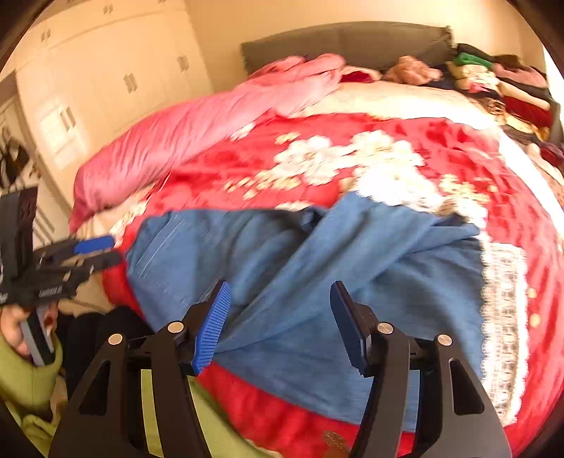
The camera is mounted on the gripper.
1. Along the viewing direction, how far away is point x=400, y=277?
18.0 cm, roughly.
2. Please report the distance between the lens and the pants near x=317, y=264.
I'd estimate 19.8 cm.
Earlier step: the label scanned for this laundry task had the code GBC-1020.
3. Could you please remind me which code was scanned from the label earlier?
The code scanned from the label was GBC-1020.
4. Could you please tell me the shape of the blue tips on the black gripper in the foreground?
Flat, elongated strips
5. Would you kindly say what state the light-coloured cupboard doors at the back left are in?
Shut
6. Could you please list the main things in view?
Bed, headboard, blue pants, floral blanket, pink bedding, piled clothes, cupboard, grippers
